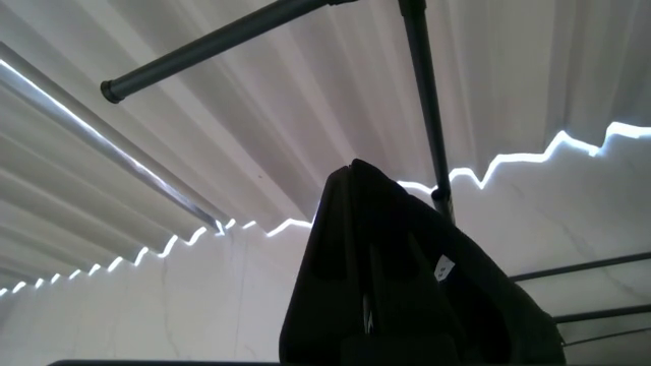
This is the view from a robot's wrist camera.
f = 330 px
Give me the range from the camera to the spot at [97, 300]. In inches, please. Approximately 70.5 inches.
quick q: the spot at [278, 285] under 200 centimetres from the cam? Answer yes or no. Yes.
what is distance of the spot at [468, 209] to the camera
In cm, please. Approximately 128.1 centimetres.
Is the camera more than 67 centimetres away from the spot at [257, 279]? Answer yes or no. Yes.
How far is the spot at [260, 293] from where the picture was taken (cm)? Approximately 143.7 centimetres.
